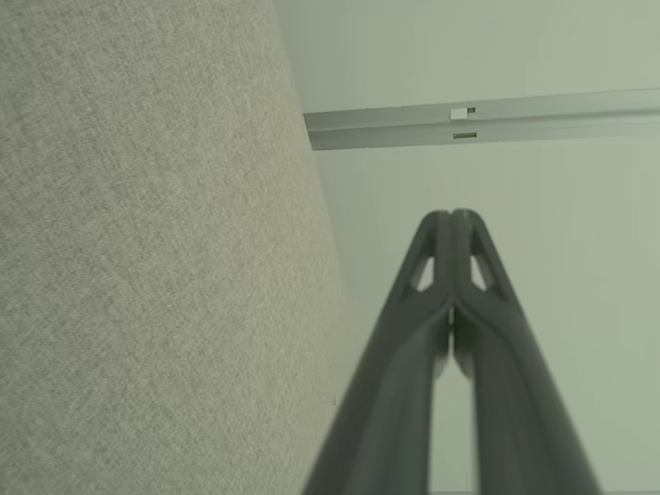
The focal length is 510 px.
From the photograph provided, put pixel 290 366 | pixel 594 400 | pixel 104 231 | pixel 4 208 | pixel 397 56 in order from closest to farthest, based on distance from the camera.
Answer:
pixel 4 208, pixel 104 231, pixel 290 366, pixel 397 56, pixel 594 400

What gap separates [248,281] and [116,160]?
0.116 meters

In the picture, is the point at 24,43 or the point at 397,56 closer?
the point at 24,43

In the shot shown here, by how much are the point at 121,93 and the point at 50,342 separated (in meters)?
0.093

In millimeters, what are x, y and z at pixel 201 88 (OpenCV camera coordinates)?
(-62, -78, 263)

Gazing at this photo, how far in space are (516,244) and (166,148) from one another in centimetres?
68.6

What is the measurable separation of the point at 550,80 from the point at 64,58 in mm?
591

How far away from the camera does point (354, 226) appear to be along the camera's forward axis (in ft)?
2.883

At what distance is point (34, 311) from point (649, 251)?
32.78 inches

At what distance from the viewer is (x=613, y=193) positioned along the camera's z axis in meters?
0.706

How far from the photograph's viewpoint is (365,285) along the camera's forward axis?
95.6cm

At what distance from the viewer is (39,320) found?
0.585ft

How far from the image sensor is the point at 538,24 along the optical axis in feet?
1.885

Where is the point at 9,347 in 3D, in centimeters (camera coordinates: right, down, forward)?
(-9.2, 2.9, 16.9)

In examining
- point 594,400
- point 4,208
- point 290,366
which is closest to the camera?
point 4,208

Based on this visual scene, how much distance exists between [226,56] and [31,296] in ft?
0.547

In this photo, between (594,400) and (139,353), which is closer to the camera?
(139,353)

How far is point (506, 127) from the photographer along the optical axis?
26.79 inches

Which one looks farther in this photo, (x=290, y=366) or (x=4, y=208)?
(x=290, y=366)

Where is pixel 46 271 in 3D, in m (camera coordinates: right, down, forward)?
(-0.087, 0.007, 0.180)

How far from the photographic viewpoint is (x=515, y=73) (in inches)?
24.56

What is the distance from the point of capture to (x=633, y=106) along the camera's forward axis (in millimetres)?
614

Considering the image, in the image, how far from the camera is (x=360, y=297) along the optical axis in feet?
3.179
